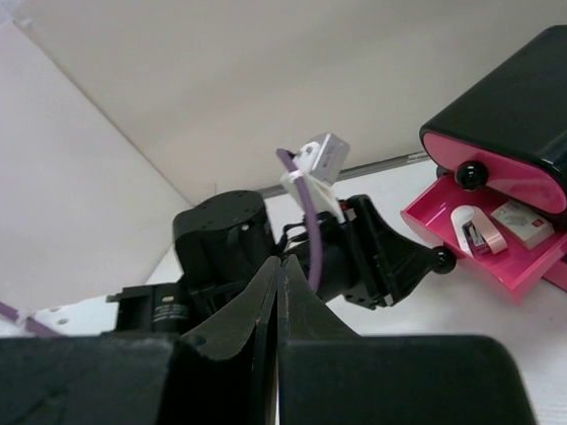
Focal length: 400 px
> Need depth of the round black knob at (472,174) from the camera.
A: 36 centimetres
B: 22 centimetres
C: 60 centimetres
D: 100 centimetres
A: 36 centimetres
> In the real world, how wide is the round black knob at (472,174)?
A: 7 centimetres
B: 3 centimetres
C: 4 centimetres
B: 3 centimetres
